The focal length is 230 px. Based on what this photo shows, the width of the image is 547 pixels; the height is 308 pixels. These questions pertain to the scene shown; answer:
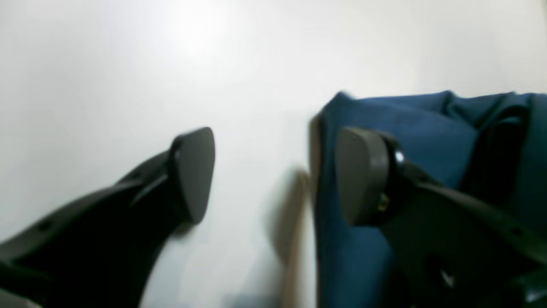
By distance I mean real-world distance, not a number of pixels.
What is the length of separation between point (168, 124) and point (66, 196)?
0.160 feet

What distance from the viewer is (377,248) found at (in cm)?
14.7

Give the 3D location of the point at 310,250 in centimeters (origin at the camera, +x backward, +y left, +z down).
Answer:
(-14.4, -2.0, 5.8)

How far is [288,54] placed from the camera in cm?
13.4

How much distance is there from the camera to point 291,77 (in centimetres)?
13.6

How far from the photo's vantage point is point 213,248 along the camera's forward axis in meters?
0.119

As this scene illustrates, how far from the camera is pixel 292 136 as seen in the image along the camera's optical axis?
5.40 inches

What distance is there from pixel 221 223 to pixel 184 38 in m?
0.093

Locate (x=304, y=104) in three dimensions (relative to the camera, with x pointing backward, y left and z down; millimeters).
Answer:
(-140, -16, -32)

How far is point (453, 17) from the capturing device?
0.682 feet

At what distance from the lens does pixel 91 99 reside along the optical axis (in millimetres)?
95

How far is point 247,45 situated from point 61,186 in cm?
10.5

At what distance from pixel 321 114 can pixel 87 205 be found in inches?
4.82

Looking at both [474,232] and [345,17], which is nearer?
[474,232]

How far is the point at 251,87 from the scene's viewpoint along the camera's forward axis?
125 mm

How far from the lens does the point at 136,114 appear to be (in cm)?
10.2

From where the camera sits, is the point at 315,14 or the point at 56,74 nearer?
the point at 56,74

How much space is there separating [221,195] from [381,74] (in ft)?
0.458

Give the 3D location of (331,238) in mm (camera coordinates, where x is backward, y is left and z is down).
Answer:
(-143, -33, 51)

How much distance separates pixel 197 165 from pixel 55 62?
0.229ft

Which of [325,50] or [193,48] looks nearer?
[193,48]

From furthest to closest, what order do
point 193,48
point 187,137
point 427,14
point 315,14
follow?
1. point 427,14
2. point 315,14
3. point 193,48
4. point 187,137

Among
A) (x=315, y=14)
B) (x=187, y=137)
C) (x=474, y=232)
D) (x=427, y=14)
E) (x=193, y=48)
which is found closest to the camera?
(x=474, y=232)
